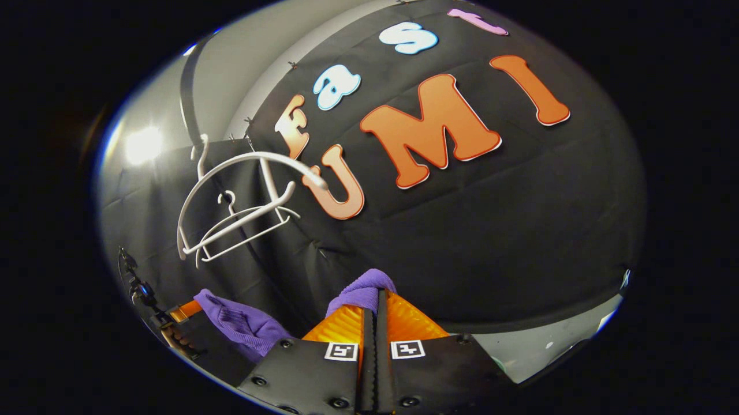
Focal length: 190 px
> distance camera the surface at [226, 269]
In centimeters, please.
Estimated at 74 cm.
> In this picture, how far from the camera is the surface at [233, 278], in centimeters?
Depth: 75 cm.
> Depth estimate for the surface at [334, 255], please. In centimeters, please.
I'd estimate 98 cm.
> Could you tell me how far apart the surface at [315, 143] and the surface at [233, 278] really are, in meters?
The distance is about 0.93 m.
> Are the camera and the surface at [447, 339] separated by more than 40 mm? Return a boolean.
True
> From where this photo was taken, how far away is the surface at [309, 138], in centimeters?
Its depth is about 76 cm.
